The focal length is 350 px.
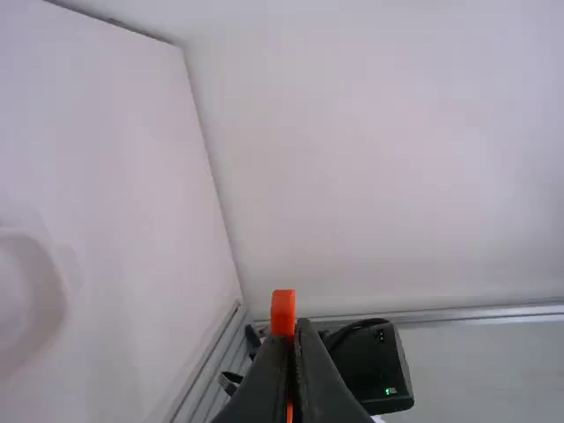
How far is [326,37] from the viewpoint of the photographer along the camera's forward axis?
0.79 metres

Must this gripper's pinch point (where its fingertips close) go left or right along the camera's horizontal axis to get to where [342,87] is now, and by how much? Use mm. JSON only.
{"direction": "right", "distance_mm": 125}

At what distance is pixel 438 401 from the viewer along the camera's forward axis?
927 mm

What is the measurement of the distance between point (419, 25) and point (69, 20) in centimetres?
67.1

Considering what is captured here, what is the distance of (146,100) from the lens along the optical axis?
671mm

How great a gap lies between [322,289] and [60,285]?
2.285ft

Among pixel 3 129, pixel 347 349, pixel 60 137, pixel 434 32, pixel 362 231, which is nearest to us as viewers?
pixel 347 349

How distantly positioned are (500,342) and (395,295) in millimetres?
278

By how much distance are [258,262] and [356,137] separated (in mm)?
434

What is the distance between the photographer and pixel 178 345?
66.5cm

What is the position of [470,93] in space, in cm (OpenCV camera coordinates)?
(40.8, -27.3, 77.0)

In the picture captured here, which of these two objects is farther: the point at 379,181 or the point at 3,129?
the point at 379,181

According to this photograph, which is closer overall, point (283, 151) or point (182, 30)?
point (182, 30)

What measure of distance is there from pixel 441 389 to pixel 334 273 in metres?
0.42

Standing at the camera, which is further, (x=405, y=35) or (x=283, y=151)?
(x=283, y=151)

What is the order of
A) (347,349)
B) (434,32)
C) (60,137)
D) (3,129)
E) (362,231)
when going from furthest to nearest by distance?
(362,231)
(434,32)
(60,137)
(3,129)
(347,349)

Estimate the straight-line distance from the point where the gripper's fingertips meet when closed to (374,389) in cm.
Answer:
19.7

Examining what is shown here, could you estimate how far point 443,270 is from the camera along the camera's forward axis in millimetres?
898

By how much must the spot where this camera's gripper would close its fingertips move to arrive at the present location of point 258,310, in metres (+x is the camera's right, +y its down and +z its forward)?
(-0.092, 0.249, 0.924)

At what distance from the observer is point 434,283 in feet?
2.99

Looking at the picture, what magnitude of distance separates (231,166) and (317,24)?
40.3cm

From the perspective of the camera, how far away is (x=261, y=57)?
831 mm

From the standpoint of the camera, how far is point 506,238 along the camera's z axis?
2.773 feet

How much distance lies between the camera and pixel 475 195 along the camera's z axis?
832 mm

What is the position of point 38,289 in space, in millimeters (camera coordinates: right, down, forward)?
(-287, 85, 388)

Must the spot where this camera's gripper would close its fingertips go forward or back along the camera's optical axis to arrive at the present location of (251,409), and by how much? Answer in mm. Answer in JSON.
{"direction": "back", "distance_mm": 40}

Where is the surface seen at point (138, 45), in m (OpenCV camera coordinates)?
(-0.296, -0.333, 0.670)
